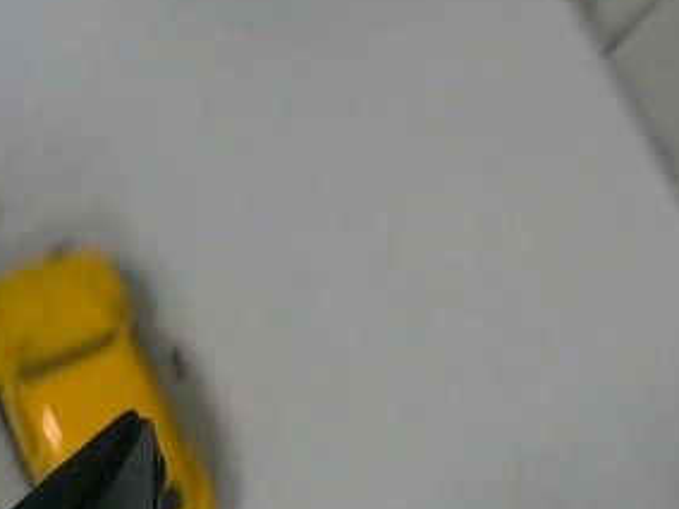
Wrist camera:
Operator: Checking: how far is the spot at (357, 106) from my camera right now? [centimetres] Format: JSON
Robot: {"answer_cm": 39.2}
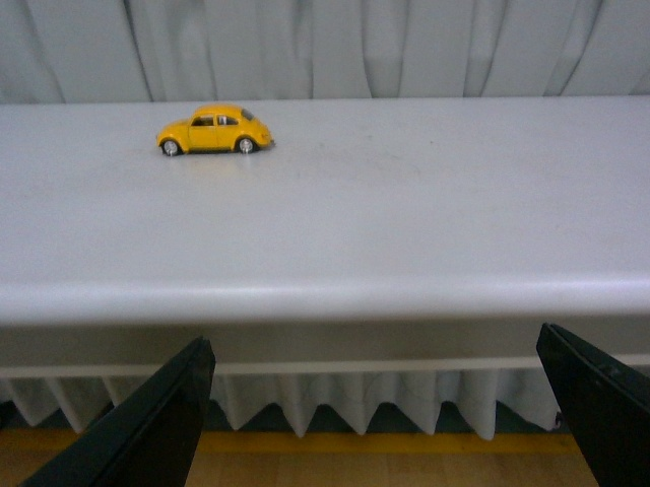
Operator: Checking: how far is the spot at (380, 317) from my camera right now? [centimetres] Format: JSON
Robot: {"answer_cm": 23.3}
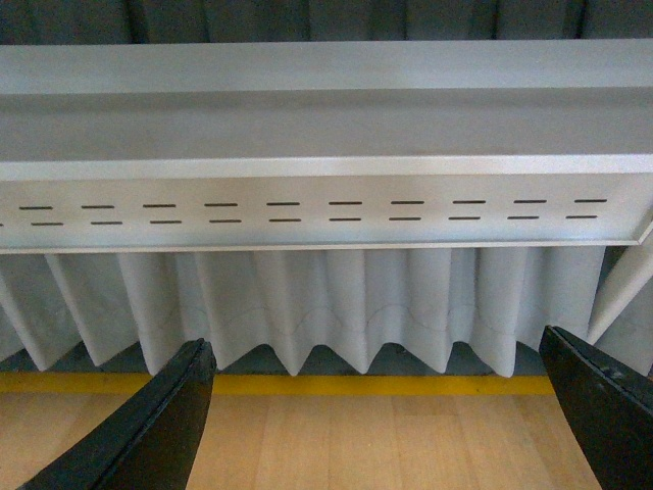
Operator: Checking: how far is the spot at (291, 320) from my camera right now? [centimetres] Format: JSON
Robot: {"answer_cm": 72.3}
